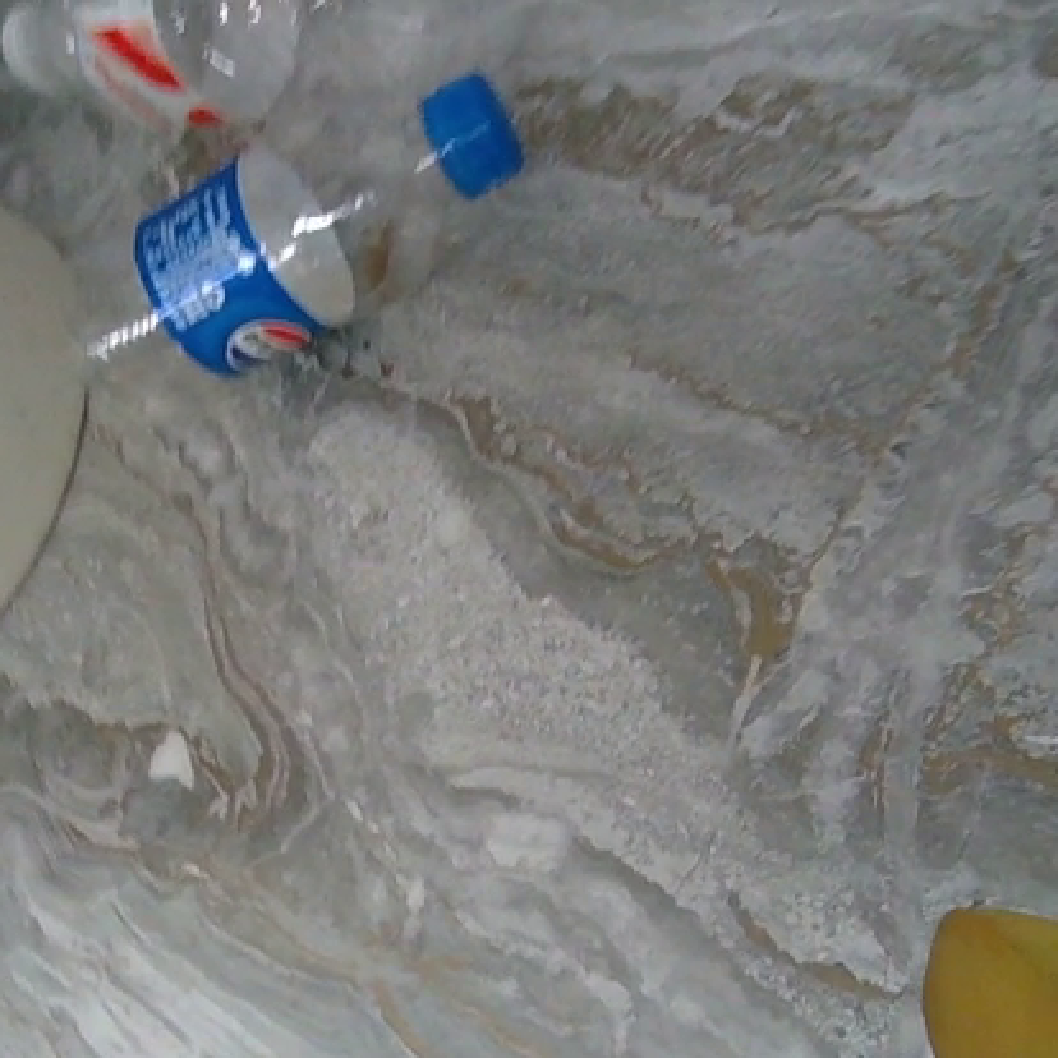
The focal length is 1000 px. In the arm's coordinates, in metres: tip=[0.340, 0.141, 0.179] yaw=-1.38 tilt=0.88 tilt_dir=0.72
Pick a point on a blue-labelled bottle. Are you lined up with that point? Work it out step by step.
Blue-labelled bottle: pixel (325, 223)
Spot straight below the gripper: (810, 911)
Error right in the picture ≈ -0.104 m
Error up in the picture ≈ 0.197 m
Picture right, in the arm's axes = (cos(yaw), sin(yaw)) = (cos(-1.38), sin(-1.38)) = (0.190, -0.982)
Picture up, in the arm's axes = (-sin(yaw), cos(yaw)) = (0.982, 0.190)
Move = error right × picture right + error up × picture up = -0.104 × (0.190, -0.982) + 0.197 × (0.982, 0.190) = (0.174, 0.140) m
New position = tip + move = (0.340, 0.141) + (0.174, 0.140) = (0.514, 0.281) m
Distance to move = √(0.174² + 0.140²) = 0.223 m
Lined up (within 0.02 m)? 0.223 ≥ 0.02, so no
